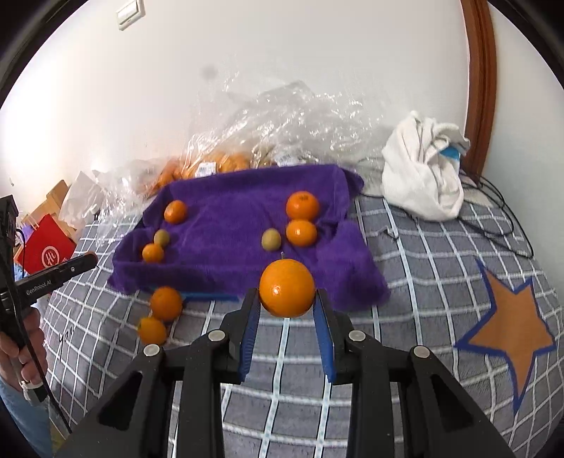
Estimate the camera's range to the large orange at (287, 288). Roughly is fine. Around 4 inches.
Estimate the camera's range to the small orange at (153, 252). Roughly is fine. Around 10 inches.
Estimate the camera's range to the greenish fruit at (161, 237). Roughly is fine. Around 11 inches.
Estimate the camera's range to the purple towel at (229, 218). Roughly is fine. Around 13 inches.
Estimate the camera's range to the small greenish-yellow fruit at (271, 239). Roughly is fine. Around 10 inches.
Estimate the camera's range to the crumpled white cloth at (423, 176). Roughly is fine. Around 9 inches.
